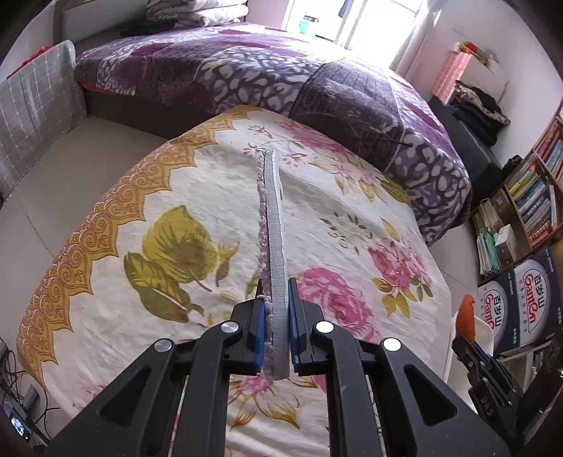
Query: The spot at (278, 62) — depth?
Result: The spot at (278, 62) sits about 0.451 m away.
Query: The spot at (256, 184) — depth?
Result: The spot at (256, 184) sits about 0.326 m away.
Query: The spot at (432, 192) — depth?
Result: The spot at (432, 192) sits about 0.434 m away.
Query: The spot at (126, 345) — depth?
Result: The spot at (126, 345) sits about 0.170 m away.
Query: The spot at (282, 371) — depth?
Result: The spot at (282, 371) sits about 0.083 m away.
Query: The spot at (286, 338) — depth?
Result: The spot at (286, 338) sits about 0.089 m away.
